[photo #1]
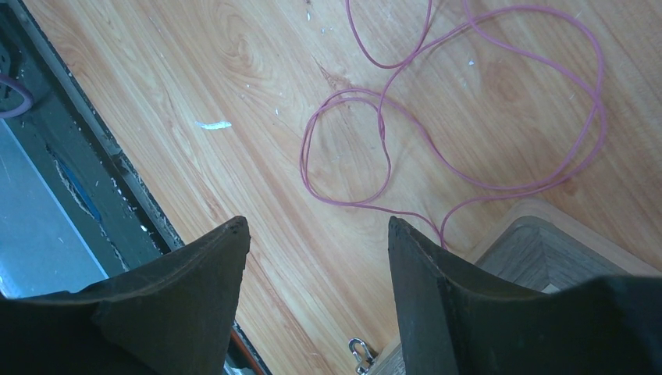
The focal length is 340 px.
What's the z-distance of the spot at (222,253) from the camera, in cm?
11.5 cm.
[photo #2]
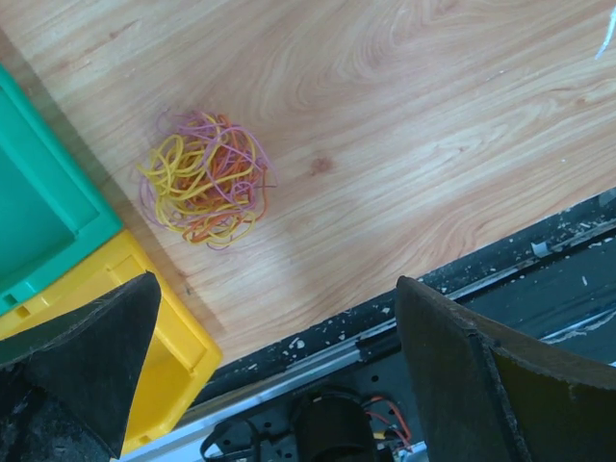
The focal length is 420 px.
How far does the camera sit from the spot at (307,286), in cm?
32.7 cm.
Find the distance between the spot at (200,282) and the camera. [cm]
31.5 cm.
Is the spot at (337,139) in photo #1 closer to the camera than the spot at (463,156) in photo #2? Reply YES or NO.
YES.
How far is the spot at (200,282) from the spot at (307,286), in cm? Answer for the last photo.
8.3 cm.
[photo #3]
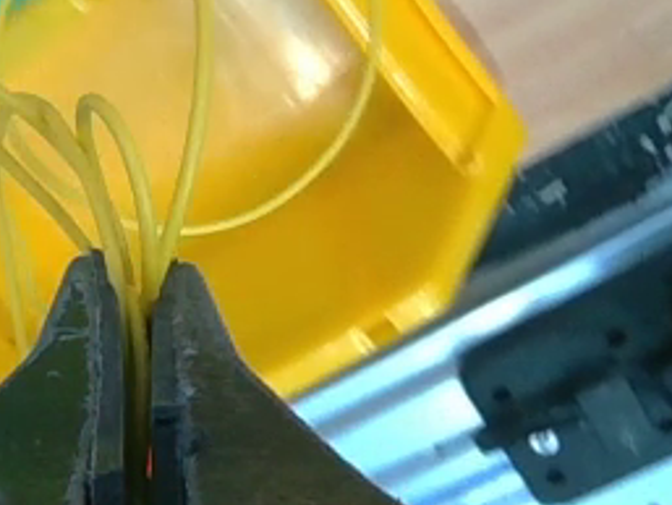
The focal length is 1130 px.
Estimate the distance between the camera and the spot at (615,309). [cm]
38.2 cm.
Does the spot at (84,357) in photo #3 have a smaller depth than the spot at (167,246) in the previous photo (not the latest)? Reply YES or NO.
YES.
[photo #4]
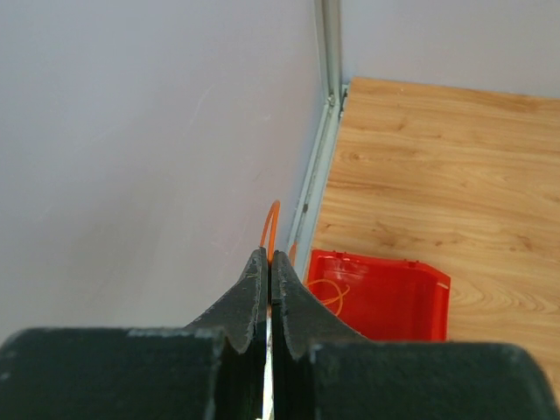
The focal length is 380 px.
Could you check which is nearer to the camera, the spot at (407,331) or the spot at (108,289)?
The spot at (108,289).
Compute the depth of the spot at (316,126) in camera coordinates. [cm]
65.2 cm.
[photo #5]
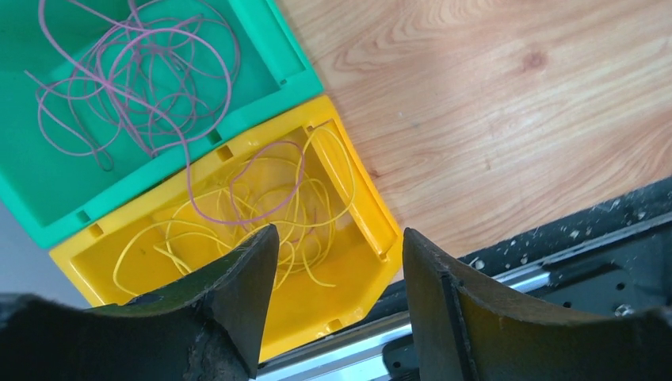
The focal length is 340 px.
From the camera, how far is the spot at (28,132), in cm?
20.8 cm.
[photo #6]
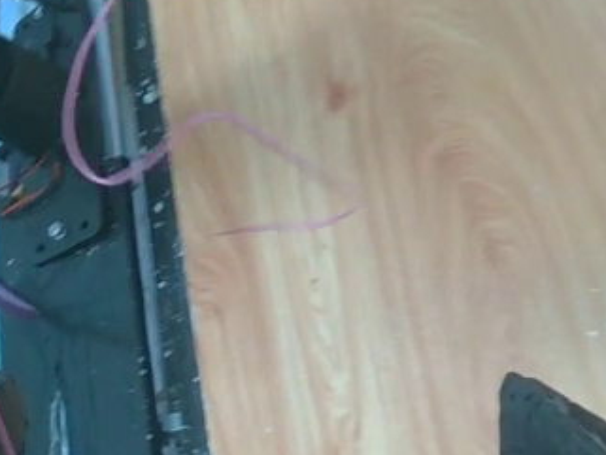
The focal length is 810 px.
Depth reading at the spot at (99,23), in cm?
56.5 cm.
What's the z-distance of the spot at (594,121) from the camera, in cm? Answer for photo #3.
35.2 cm.
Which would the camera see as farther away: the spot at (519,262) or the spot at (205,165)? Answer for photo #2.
The spot at (519,262).
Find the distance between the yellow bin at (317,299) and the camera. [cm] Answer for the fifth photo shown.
23.2 cm.
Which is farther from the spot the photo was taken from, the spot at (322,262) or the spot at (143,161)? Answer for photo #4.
The spot at (322,262).
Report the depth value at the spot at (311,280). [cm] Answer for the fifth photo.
25.7 cm.
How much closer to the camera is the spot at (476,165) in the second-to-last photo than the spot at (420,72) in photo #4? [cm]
36.1 cm.
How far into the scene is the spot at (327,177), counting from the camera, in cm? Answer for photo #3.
33.9 cm.
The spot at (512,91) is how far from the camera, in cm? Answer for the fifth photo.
23.4 cm.
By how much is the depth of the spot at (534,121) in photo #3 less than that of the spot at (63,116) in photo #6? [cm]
17.8 cm.
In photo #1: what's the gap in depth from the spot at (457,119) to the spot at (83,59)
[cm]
12.9 cm.
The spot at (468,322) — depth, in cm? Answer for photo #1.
6.0 cm.
